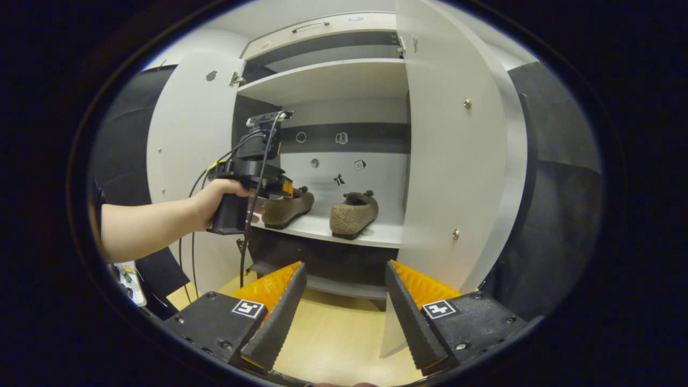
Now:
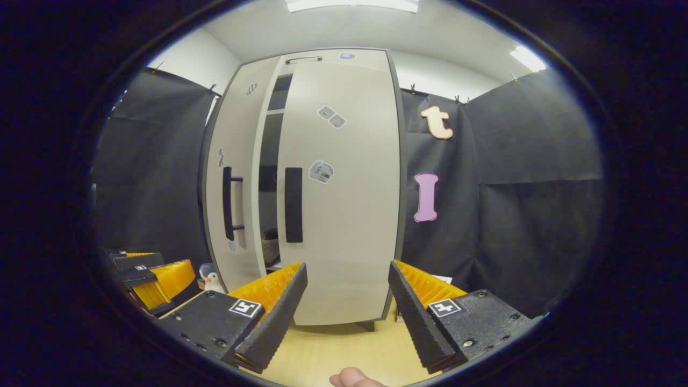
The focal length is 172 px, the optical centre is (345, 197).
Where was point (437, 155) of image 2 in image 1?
hidden
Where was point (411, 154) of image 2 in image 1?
hidden
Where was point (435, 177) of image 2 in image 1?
hidden
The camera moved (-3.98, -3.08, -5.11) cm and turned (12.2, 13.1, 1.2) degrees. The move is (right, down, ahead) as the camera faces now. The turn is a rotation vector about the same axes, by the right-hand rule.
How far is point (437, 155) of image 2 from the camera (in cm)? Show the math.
In image 1: hidden, so can't triangulate
Depth ≈ 88.1 cm
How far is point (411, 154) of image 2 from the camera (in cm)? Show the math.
In image 1: hidden, so can't triangulate
Depth ≈ 88.9 cm
